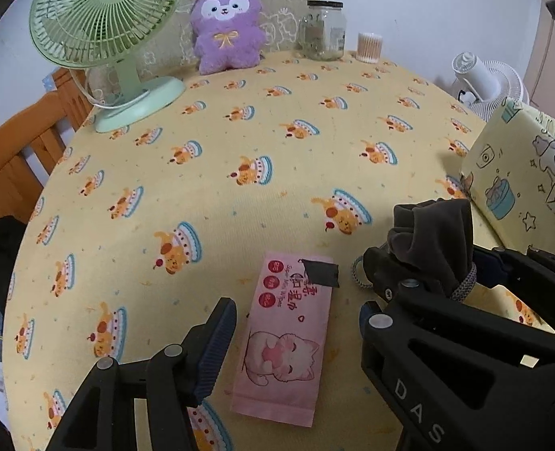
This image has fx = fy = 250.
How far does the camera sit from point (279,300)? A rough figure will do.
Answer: Roughly 13 cm.
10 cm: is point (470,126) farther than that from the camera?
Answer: Yep.
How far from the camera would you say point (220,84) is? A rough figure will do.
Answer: Roughly 35 cm.
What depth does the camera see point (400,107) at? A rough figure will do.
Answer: Roughly 28 cm.
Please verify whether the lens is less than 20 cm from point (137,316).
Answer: Yep.
